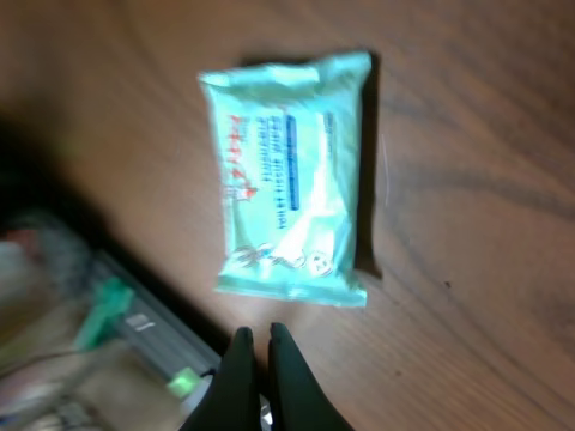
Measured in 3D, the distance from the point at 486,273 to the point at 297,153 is 11 cm.
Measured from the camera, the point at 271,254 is 22 cm away.
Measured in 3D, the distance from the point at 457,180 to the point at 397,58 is 6 cm.
